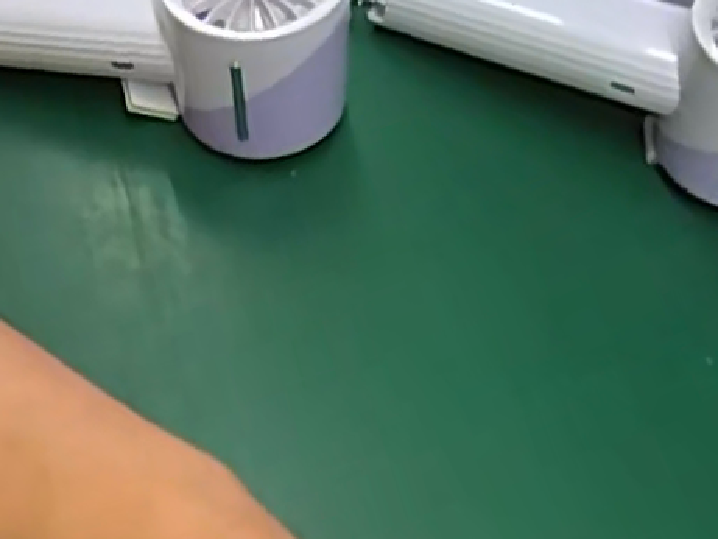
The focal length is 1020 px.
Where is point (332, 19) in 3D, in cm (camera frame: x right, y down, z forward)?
(-0.9, -7.9, 31.9)

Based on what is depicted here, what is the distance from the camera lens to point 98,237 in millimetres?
343

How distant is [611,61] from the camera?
14.49 inches

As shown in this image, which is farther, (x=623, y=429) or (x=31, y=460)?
(x=623, y=429)

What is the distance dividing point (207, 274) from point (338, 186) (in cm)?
6.0

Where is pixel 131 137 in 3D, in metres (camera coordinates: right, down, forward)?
(-0.083, -0.048, 0.364)

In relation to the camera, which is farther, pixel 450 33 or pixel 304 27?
pixel 450 33

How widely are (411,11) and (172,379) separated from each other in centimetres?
16.5

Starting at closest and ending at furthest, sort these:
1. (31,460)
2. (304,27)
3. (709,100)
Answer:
(31,460)
(304,27)
(709,100)

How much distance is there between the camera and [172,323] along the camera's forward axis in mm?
339

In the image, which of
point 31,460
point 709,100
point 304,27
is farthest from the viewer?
point 709,100

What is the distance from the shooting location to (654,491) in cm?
36.5

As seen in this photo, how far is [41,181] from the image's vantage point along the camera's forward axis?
1.161 ft

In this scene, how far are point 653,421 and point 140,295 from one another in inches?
7.23

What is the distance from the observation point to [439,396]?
367 millimetres

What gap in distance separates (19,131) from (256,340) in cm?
11.6

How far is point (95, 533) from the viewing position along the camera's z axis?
0.21 meters

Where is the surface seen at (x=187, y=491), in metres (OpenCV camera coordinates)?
(-0.040, 0.052, 0.235)

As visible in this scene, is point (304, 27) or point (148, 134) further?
point (148, 134)

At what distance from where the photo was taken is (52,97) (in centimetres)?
35.6

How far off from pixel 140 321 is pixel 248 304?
41mm

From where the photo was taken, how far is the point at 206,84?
1.088 ft
